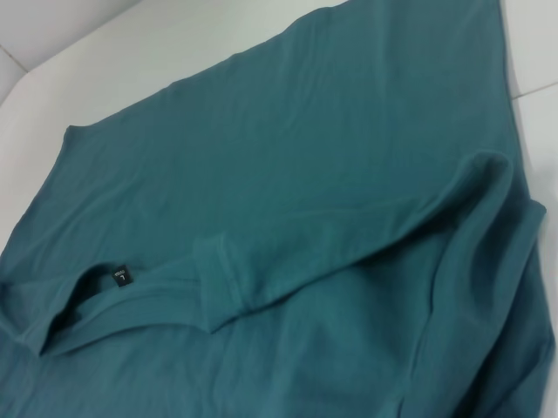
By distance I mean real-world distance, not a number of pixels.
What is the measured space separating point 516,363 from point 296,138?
24.3 cm

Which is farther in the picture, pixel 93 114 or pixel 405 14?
pixel 93 114

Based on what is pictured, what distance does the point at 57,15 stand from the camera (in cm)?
105.8

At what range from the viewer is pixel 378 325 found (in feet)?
0.864

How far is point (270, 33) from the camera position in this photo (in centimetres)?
57.4

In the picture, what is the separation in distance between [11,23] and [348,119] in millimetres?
996

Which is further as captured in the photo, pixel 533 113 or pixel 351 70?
pixel 351 70

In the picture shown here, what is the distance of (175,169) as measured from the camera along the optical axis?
1.622 feet

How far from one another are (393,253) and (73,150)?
52.2cm

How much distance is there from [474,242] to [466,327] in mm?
48

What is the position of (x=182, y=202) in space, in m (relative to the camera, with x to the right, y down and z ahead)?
(-0.086, -0.008, 0.449)

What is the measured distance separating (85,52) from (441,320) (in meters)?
0.950

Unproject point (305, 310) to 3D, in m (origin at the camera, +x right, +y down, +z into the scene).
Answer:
(0.012, 0.055, 0.296)

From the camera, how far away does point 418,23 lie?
420 mm

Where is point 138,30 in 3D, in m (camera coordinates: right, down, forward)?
(-0.242, -0.303, 0.884)

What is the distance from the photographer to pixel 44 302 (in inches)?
18.69

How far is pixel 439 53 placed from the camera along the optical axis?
0.381 m

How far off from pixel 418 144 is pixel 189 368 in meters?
0.197

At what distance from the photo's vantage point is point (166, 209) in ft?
1.498

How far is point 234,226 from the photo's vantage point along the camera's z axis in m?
0.384

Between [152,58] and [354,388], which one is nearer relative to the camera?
[354,388]

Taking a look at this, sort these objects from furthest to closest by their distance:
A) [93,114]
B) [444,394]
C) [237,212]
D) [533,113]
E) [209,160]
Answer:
1. [93,114]
2. [209,160]
3. [237,212]
4. [533,113]
5. [444,394]

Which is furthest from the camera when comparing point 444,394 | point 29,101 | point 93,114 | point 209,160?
point 29,101
